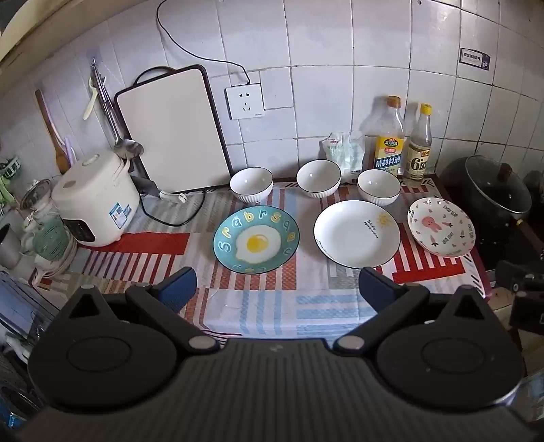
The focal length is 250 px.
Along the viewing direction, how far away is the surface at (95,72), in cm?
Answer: Roughly 47.7 centimetres.
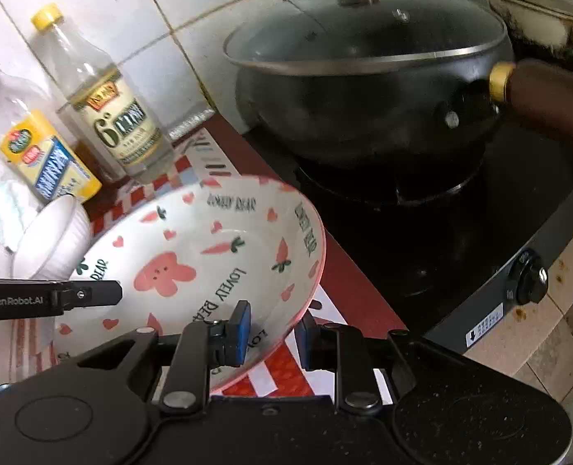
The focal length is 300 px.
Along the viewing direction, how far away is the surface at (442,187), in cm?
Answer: Roughly 24.0 centimetres.
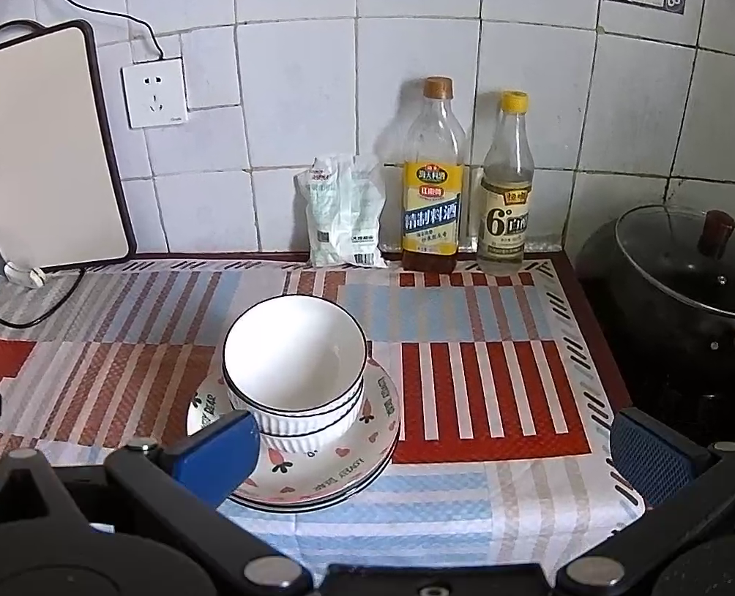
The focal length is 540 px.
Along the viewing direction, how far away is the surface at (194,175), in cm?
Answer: Roughly 73.1 centimetres.
